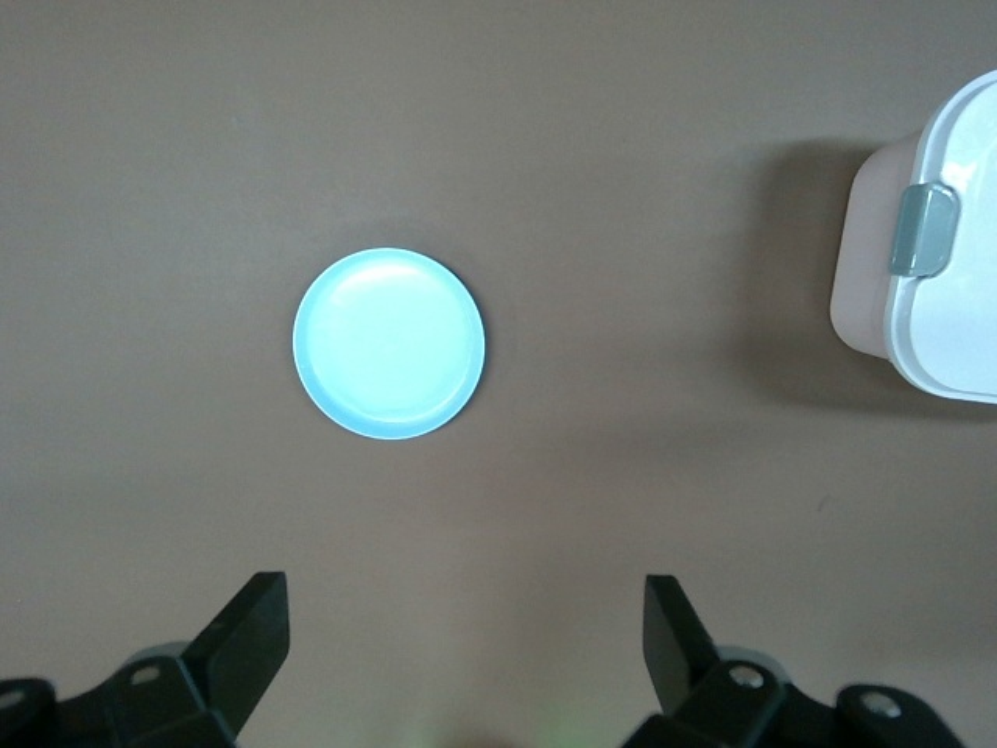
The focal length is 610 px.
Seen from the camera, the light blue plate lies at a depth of 23 inches.
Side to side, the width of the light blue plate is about 7 inches.
